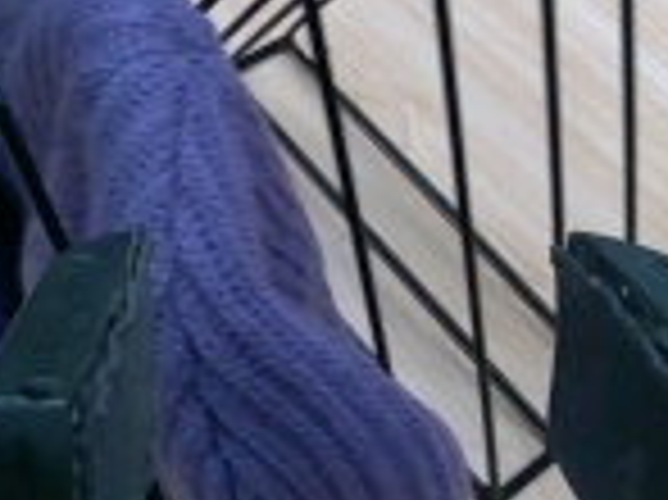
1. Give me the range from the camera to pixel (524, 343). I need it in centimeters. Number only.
34.6
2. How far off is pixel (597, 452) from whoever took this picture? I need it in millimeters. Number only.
94
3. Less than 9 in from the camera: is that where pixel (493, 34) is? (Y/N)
N
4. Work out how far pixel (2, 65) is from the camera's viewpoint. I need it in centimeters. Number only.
19.8
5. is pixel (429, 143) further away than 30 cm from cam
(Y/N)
Y
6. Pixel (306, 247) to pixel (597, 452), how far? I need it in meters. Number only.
0.119
